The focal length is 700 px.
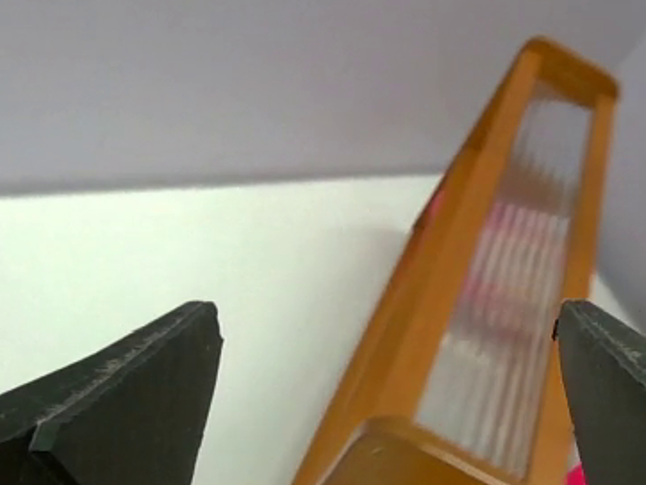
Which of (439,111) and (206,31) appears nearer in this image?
(206,31)

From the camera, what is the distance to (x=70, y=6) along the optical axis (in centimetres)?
58.7

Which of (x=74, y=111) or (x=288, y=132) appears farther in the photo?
(x=288, y=132)

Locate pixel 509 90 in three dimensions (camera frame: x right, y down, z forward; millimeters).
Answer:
(163, -134, 594)

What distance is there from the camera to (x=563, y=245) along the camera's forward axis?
48.2 cm

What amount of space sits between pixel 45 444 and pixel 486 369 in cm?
33.0

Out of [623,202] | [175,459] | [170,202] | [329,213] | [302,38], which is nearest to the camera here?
[175,459]

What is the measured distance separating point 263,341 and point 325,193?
0.238 metres

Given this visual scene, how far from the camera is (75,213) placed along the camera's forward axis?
28.54 inches

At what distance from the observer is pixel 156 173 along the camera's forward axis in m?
0.770

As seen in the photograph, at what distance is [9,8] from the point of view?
569mm

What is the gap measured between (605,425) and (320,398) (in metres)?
0.576

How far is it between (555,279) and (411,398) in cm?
16.4

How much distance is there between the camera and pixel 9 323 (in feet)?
2.057

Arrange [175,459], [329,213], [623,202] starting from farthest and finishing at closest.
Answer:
[623,202] > [329,213] > [175,459]

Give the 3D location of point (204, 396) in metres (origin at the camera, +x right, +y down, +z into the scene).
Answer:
(-0.023, 0.030, 0.141)

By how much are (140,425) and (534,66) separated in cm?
60.2

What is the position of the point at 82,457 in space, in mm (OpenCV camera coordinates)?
(-30, 27, 93)

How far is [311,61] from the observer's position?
0.727 m

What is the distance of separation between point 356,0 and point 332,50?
0.060 m

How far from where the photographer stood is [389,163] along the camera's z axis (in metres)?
0.914

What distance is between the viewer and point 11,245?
26.68 inches

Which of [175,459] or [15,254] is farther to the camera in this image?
[15,254]
